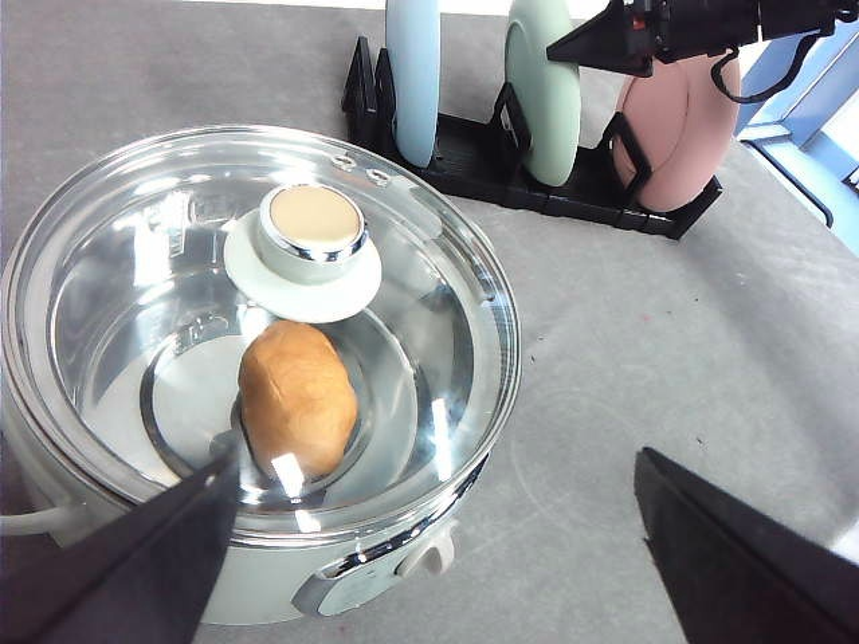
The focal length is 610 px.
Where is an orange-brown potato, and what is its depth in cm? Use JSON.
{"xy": [299, 403], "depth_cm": 31.6}
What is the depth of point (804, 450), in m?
0.592
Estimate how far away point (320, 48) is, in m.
0.723
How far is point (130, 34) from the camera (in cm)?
61.6
